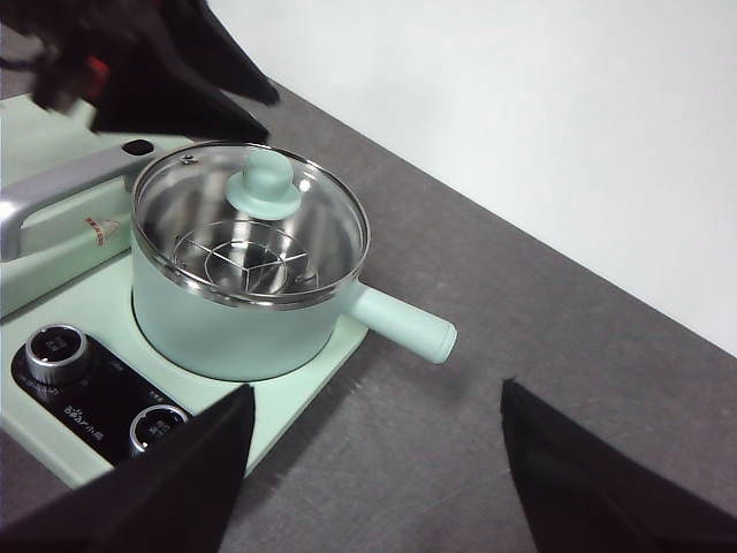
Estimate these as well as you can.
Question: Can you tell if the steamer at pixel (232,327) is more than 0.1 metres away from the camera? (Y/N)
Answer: Y

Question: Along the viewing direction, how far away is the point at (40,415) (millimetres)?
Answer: ~304 millimetres

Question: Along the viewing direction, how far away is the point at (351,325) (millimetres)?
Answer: ~427 millimetres

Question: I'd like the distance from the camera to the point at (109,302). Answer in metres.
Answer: ~0.373 metres

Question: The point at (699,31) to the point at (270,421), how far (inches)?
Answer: ~21.7 inches

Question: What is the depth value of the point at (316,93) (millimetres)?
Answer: ~772 millimetres

